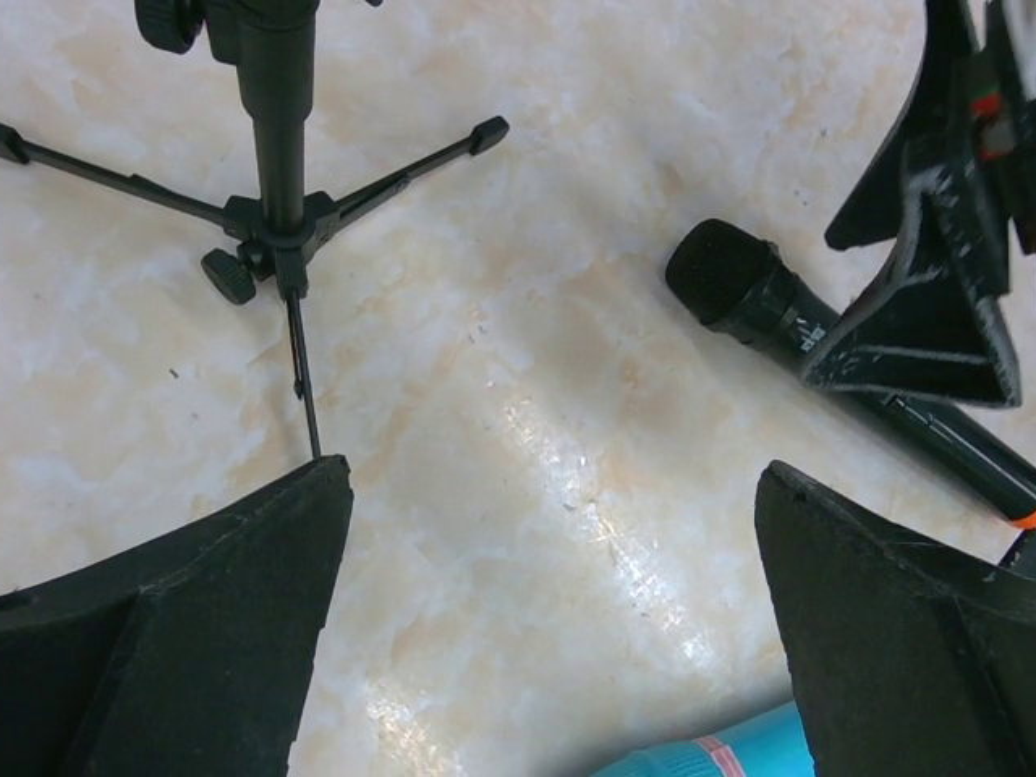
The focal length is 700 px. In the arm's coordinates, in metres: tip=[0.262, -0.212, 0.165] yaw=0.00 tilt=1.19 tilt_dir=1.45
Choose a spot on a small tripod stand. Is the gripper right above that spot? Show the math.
Small tripod stand: pixel (284, 225)
Spot straight below the gripper: (435, 539)
Offset right in the image ≈ -0.068 m
Offset up in the image ≈ 0.102 m
Image right, in the arm's axes = (cos(yaw), sin(yaw)) = (cos(0.00), sin(0.00)) = (1.000, 0.000)
Image up, in the arm's axes = (-sin(yaw), cos(yaw)) = (0.000, 1.000)
Move = offset right · image right + offset up · image up = -0.068 · (1.000, 0.000) + 0.102 · (0.000, 1.000) = (-0.068, 0.102) m
Goal = tip + move = (0.262, -0.212) + (-0.068, 0.102) = (0.194, -0.110) m
Distance to move = √((-0.068)² + 0.102²) = 0.123 m
Lined up (within 0.02 m)? 0.123 ≥ 0.02, so no
